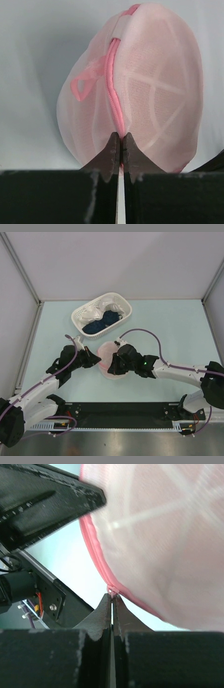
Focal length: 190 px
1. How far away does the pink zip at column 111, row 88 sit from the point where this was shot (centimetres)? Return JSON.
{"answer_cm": 12.3}
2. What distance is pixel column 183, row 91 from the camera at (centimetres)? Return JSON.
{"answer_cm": 18.8}
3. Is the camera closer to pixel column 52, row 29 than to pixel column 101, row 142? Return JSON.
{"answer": false}
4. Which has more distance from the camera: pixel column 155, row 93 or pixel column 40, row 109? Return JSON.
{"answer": "pixel column 40, row 109"}
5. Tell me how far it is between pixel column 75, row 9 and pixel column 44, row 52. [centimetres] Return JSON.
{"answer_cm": 7.3}
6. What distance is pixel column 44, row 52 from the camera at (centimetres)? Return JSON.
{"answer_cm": 21.9}
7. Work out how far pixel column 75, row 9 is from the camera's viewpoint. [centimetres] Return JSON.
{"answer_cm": 24.4}
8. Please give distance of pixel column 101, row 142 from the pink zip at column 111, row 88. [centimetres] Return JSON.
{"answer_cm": 4.3}
